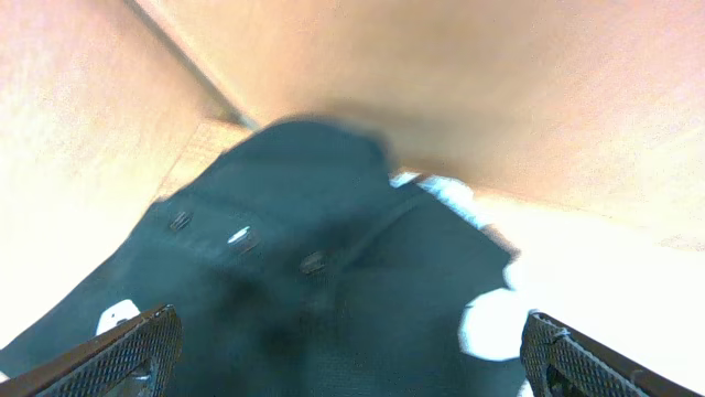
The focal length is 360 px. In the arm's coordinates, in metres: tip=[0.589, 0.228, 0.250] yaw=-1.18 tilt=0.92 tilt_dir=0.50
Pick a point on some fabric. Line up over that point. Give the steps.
Fabric: pixel (320, 302)
Where the gripper would land: (370, 343)
Gap right in the image ≈ -0.021 m
Gap up in the image ≈ 0.016 m
Image right, in the arm's axes = (cos(yaw), sin(yaw)) = (cos(-1.18), sin(-1.18)) = (0.381, -0.925)
Image up, in the arm's axes = (-sin(yaw), cos(yaw)) = (0.925, 0.381)
Move = gap right · image right + gap up · image up = -0.021 · (0.381, -0.925) + 0.016 · (0.925, 0.381) = (0.007, 0.026) m
Target = tip + move = (0.589, 0.228) + (0.007, 0.026) = (0.596, 0.254) m
Length of the move = √(0.007² + 0.026²) = 0.027 m
Lined up already (within 0.02 m)? 0.027 ≥ 0.02, so no
